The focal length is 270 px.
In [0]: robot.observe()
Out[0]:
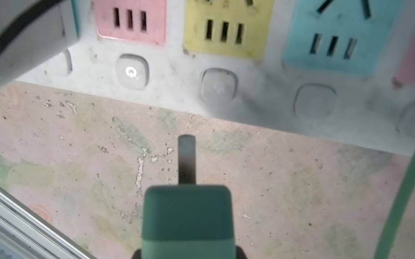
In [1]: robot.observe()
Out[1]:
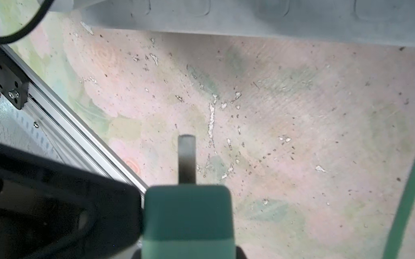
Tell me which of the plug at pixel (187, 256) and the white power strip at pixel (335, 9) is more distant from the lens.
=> the white power strip
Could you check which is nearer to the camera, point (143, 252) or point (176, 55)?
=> point (143, 252)
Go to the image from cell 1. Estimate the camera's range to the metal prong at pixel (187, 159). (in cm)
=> around 9.4 cm
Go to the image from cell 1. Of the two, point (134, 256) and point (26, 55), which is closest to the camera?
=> point (134, 256)
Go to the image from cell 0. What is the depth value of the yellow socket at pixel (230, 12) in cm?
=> around 10.5 cm
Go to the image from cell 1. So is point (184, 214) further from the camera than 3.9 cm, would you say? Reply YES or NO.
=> YES
